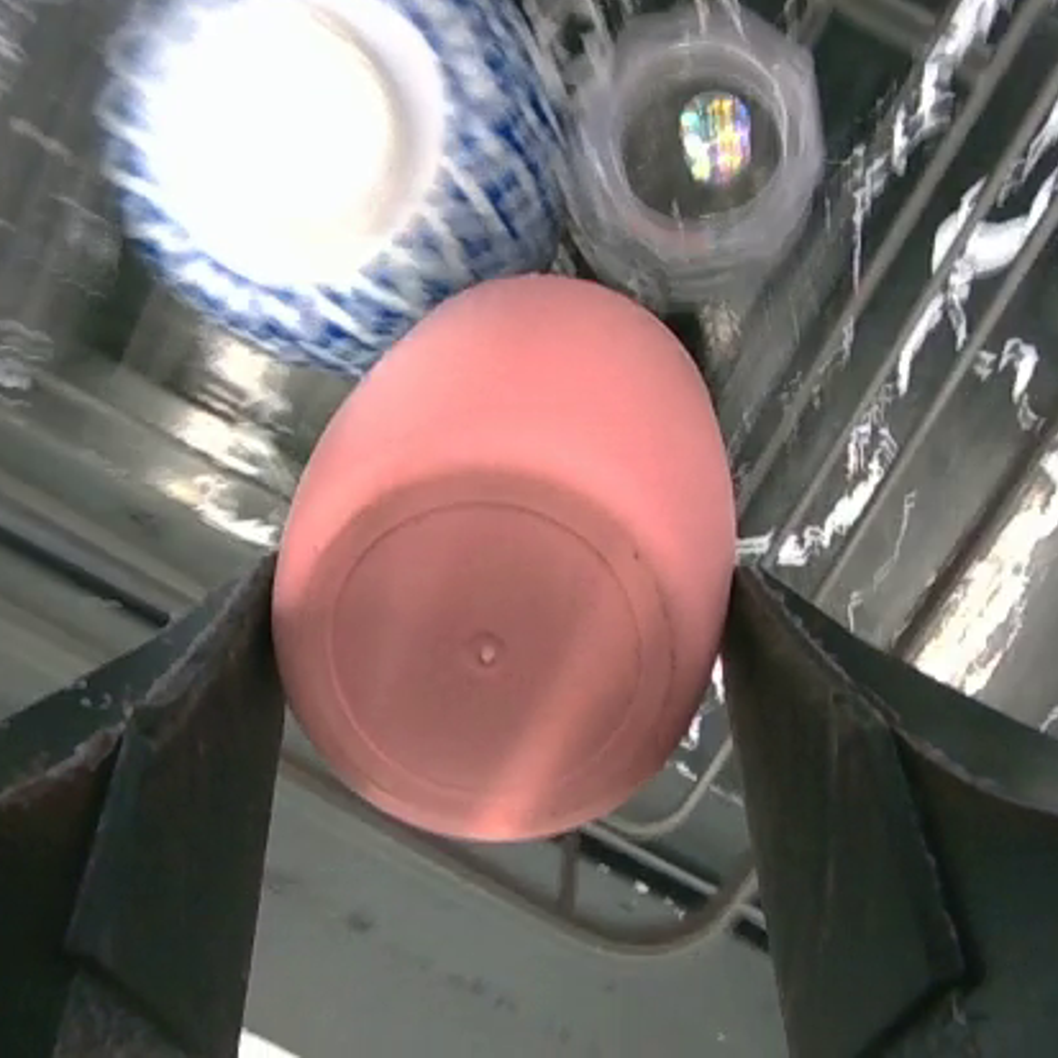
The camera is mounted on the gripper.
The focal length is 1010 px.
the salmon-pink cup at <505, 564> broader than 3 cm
Yep
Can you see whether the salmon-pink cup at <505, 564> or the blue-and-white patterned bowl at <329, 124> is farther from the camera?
The more distant is the blue-and-white patterned bowl.
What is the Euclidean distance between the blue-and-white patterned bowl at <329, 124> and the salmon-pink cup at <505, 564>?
I get 0.138 m.
